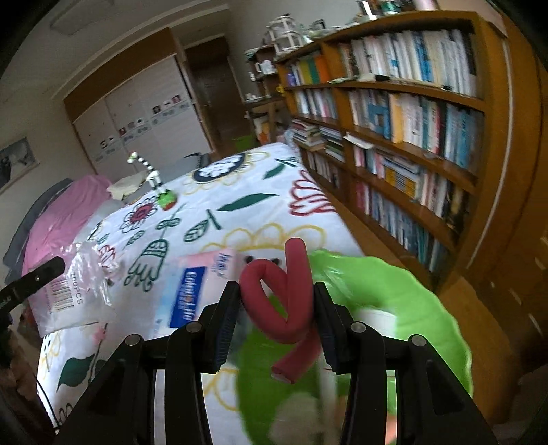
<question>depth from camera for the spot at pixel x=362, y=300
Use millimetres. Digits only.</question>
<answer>174</answer>
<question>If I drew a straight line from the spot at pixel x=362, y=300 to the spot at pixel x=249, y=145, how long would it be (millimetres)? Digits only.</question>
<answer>3030</answer>
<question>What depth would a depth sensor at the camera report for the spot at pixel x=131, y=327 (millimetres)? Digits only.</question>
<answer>235</answer>
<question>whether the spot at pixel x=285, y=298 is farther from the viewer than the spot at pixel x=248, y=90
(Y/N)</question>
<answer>N.</answer>
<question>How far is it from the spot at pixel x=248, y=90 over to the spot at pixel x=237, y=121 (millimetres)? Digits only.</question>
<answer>993</answer>
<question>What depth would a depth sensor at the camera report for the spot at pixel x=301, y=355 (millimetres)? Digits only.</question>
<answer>100</answer>
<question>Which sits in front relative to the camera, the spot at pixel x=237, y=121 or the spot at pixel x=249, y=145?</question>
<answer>spot at pixel x=249, y=145</answer>
